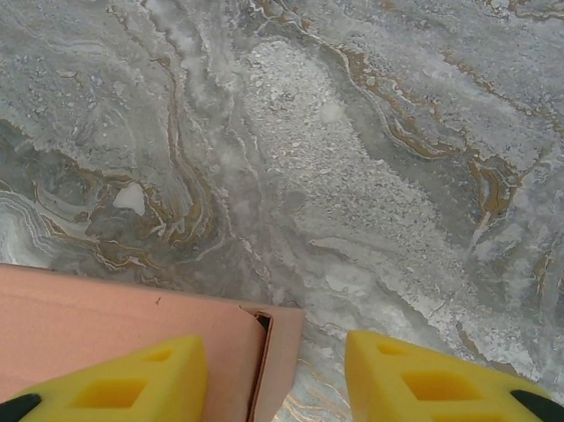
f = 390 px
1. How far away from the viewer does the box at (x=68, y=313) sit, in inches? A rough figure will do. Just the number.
4
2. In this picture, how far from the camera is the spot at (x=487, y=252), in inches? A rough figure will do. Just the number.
8
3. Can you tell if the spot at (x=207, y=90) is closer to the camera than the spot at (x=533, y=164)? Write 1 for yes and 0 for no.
0
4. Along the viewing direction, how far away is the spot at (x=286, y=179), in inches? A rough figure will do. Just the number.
9
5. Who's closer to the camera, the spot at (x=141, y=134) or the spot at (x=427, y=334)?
spot at (x=427, y=334)
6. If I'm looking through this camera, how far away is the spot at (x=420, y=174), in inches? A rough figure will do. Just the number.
8
